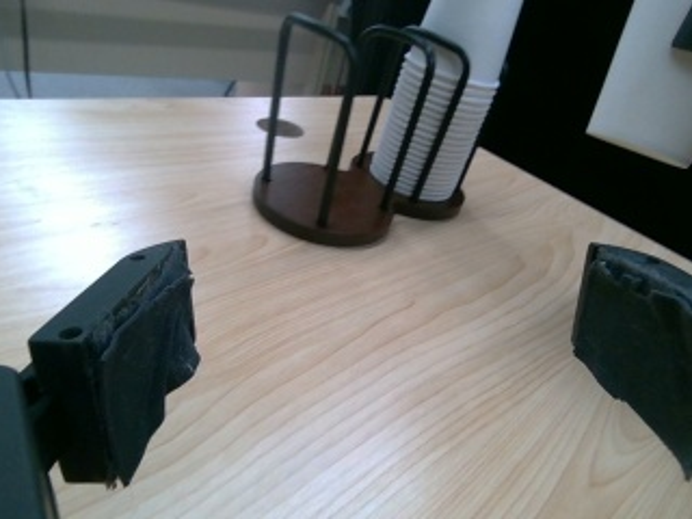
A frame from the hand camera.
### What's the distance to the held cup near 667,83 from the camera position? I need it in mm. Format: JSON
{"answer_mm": 227}

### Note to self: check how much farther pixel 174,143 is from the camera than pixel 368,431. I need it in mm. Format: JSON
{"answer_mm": 182}

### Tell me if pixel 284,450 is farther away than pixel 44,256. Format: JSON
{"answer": false}

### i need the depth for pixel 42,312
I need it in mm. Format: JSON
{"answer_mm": 211}

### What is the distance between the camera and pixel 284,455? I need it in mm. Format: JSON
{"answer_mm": 186}

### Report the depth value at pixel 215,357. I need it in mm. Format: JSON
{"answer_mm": 216}

